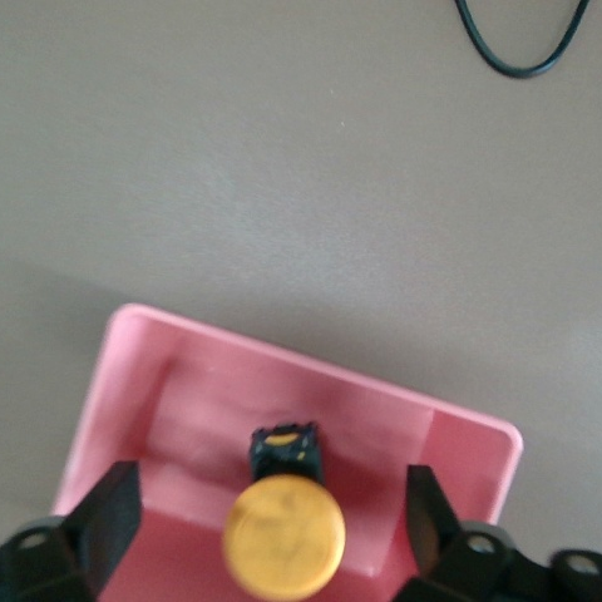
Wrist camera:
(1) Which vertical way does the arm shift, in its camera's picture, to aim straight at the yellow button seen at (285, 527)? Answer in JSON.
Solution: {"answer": "down"}
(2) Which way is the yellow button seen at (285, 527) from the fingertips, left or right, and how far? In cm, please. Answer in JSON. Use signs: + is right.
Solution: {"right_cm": 0.3}
